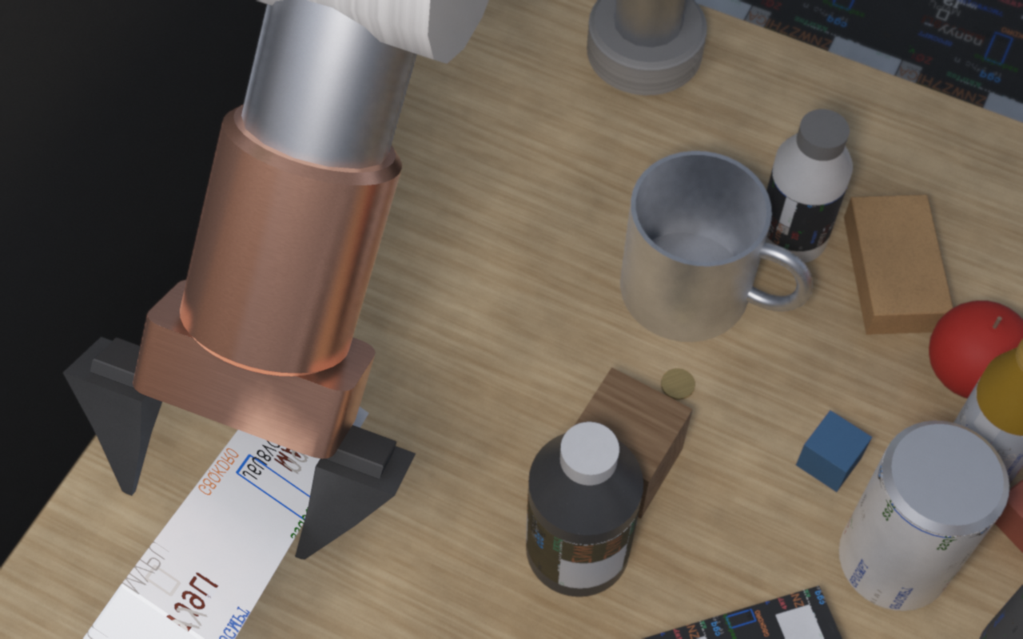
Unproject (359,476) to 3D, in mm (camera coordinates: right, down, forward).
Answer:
(-54, 56, 517)

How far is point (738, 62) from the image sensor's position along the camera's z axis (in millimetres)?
1063

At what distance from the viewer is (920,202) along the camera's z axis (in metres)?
0.969

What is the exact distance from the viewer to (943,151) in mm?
1023

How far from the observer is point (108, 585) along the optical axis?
0.857 meters

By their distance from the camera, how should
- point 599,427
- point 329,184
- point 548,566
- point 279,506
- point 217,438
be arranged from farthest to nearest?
point 217,438 > point 548,566 > point 599,427 > point 279,506 > point 329,184

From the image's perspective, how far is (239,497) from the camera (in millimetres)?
528

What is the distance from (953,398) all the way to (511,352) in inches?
11.08

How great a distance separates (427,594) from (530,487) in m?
0.115

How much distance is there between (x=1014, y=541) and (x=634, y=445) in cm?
23.8

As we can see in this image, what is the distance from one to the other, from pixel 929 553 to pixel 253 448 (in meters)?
0.393

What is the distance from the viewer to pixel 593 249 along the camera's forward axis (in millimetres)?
979

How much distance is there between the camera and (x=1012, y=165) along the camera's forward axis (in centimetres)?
101.7

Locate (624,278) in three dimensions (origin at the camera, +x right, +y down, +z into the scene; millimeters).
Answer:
(73, -26, 941)

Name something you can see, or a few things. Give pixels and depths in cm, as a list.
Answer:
- coin (678,383): 92.5 cm
- bottle (809,184): 90.3 cm

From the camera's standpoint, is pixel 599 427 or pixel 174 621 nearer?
pixel 174 621

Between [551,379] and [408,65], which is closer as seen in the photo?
[408,65]

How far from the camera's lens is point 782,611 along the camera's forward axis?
0.817 meters
